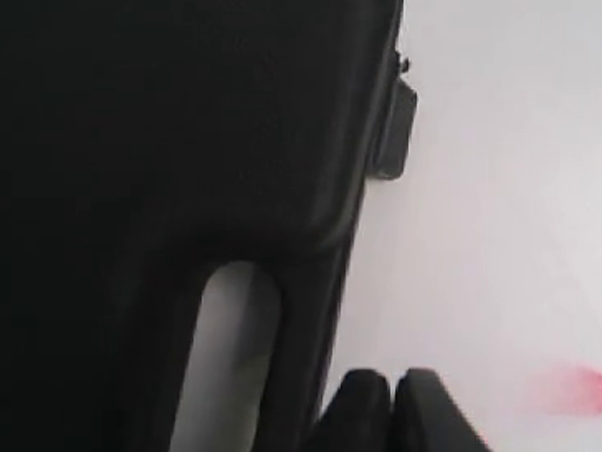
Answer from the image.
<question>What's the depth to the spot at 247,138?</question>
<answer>191 mm</answer>
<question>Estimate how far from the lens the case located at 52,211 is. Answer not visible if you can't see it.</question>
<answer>194 mm</answer>
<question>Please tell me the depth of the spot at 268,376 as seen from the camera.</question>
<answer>205 mm</answer>
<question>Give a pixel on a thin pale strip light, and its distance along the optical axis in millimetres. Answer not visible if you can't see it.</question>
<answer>not visible</answer>
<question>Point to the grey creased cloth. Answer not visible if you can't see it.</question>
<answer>not visible</answer>
